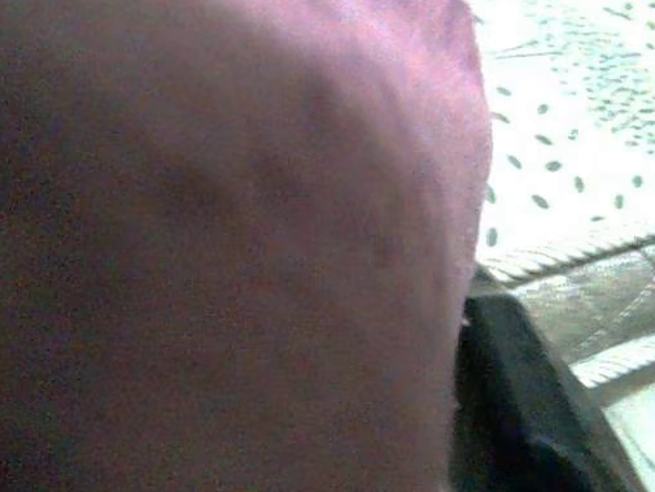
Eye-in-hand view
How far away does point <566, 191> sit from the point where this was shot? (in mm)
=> 184 mm.
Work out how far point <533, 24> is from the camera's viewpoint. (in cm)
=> 23.5 cm.
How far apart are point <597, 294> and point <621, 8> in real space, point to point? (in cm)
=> 17.7 cm.
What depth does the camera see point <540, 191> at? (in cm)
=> 18.0 cm.
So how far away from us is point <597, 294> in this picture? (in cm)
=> 17.5 cm.
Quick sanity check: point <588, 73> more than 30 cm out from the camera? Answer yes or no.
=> No.
